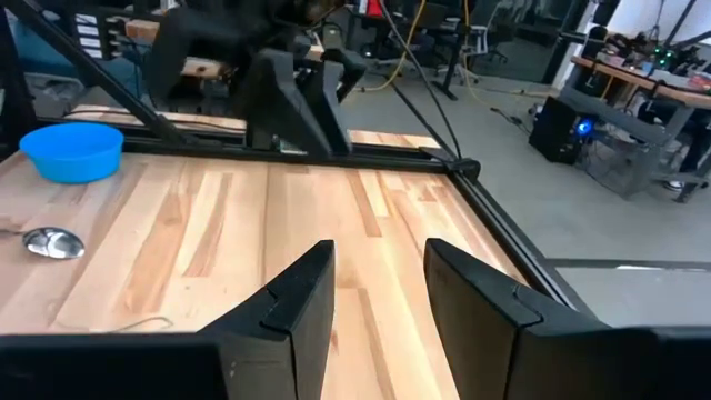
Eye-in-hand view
[INFO] TCP lateral offset to the spoon at (50, 242): left 34.6 cm
